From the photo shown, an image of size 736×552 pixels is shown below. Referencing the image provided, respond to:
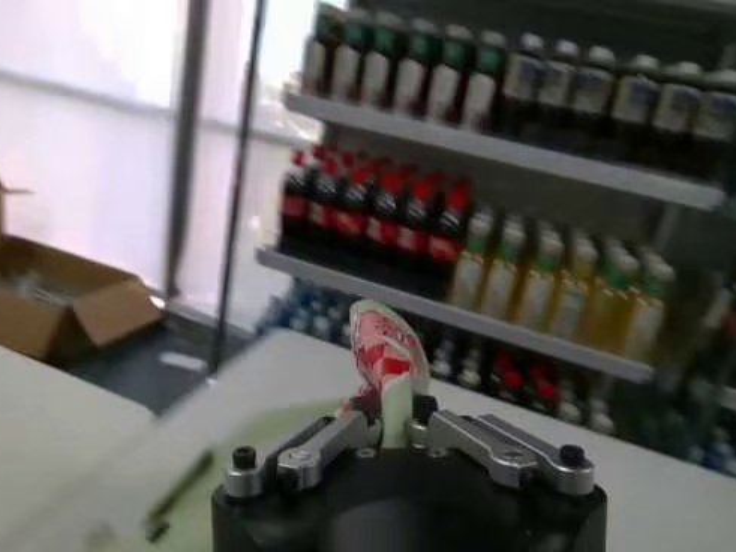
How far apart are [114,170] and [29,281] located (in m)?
0.631

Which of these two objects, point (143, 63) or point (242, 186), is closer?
point (242, 186)

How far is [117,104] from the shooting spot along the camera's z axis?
76.47 inches

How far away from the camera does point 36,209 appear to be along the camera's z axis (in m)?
2.172

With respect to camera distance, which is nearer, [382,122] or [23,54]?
[382,122]

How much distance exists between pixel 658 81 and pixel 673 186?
7.95 inches

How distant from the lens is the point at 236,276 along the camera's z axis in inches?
72.56

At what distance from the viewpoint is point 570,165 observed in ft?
3.140

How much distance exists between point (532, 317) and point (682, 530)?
1.999ft

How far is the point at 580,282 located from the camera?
1.014 m

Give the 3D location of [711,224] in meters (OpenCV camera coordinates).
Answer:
(0.645, -0.097, 0.932)

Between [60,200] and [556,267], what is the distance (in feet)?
6.829

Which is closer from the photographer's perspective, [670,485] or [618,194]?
[670,485]

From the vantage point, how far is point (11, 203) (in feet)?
7.089

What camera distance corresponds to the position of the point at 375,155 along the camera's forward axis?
1381mm

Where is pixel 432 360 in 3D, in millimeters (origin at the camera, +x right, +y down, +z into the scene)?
(154, 203, 1185)

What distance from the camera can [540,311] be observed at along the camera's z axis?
1.041 metres

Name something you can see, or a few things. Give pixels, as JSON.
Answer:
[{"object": "printed cloth", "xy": [387, 351]}]
